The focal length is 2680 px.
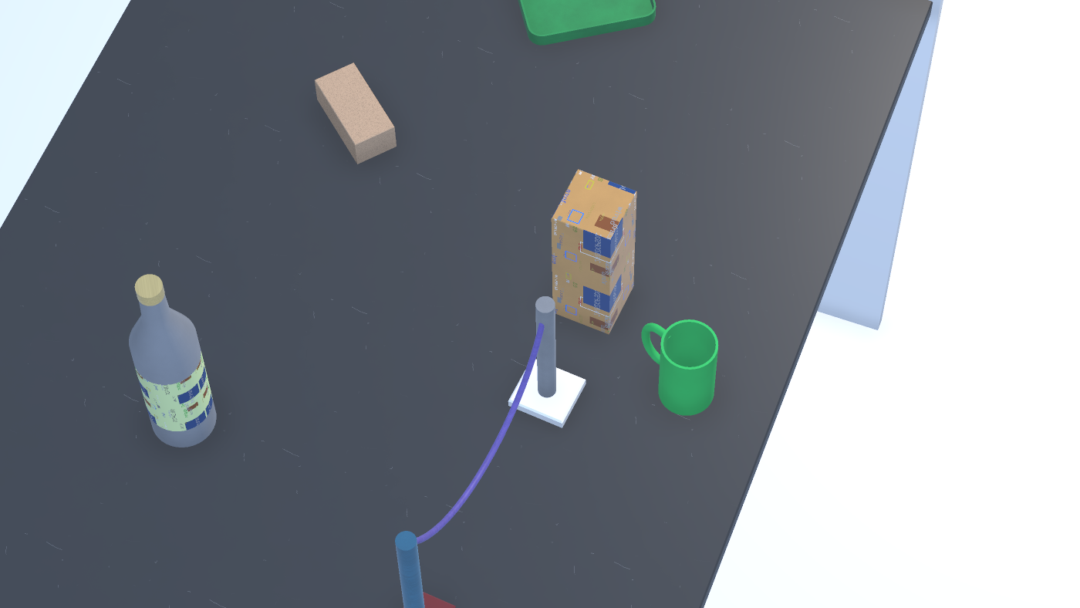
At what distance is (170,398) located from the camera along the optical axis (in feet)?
9.904

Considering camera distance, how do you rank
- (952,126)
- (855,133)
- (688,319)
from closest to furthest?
(688,319), (855,133), (952,126)

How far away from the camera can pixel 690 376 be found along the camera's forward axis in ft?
10.021

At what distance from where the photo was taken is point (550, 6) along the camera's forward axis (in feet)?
11.277

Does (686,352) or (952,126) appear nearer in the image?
(686,352)

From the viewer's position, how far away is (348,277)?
3.237 meters

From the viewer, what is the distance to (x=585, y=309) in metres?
3.165

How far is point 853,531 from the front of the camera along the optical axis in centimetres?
397.7

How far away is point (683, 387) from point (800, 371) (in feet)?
3.497

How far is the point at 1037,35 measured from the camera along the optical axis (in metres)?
4.437

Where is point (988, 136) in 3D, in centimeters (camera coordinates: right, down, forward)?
(72.6, -27.1, 433.5)

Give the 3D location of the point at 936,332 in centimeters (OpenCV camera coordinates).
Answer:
(61.3, 4.4, 415.0)

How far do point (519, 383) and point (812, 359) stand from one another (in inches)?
42.58

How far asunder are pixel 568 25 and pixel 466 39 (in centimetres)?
13.2

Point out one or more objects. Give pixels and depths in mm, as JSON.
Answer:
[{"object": "mug", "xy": [684, 364], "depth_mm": 3157}]

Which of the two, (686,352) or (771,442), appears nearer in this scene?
(686,352)

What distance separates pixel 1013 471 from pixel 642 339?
1.097 meters

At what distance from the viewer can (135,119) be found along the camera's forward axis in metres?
3.359
